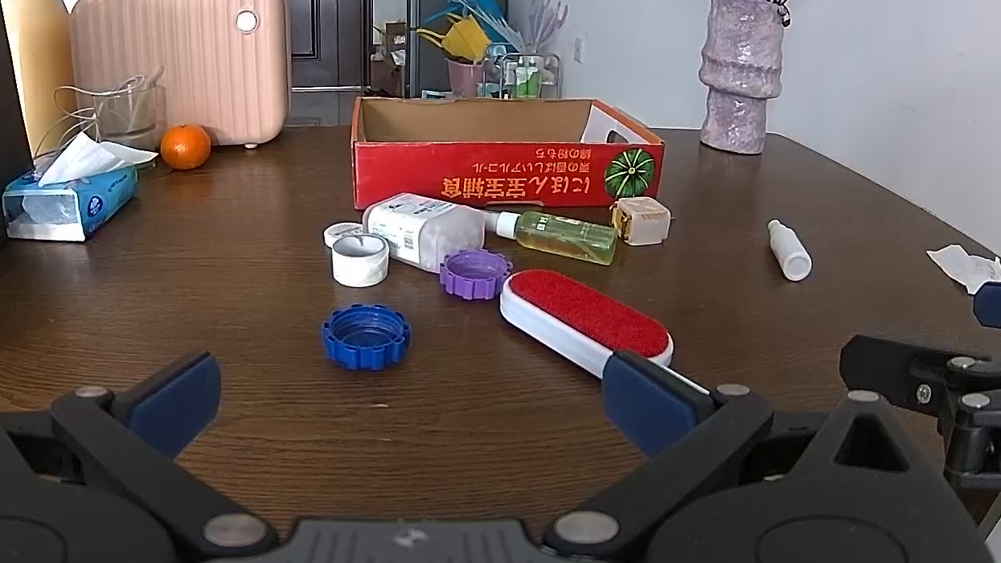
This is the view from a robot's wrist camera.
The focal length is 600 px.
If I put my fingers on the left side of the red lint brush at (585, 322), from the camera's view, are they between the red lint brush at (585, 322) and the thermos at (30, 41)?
Yes.
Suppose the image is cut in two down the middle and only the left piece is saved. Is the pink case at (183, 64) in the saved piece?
Yes.
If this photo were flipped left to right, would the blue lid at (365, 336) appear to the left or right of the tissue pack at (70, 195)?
Left.
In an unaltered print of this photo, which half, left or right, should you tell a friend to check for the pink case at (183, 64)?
Left.
